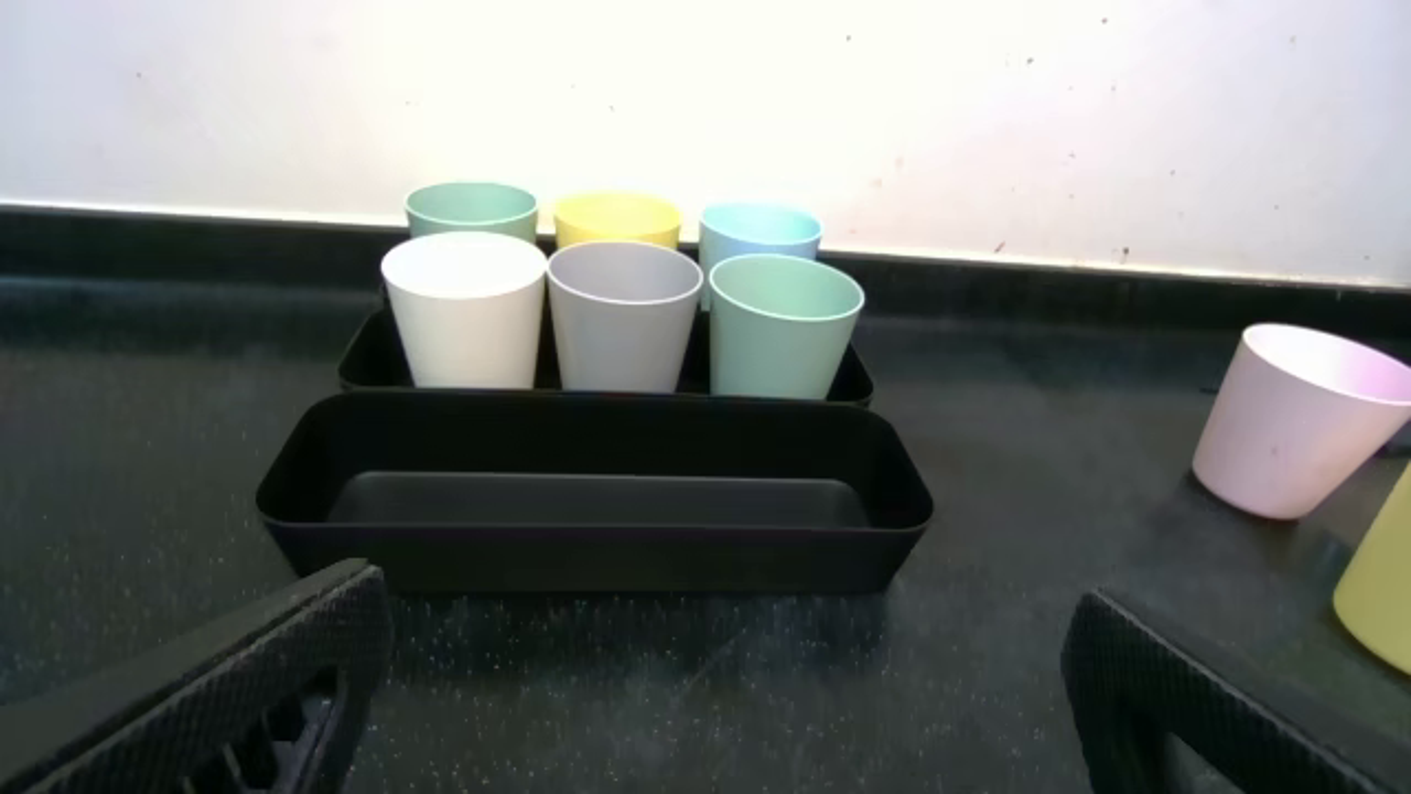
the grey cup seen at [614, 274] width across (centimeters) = 6.6
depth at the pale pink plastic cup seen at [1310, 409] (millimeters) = 330
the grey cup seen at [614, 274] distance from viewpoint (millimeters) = 373
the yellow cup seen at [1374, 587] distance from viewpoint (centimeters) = 29.7
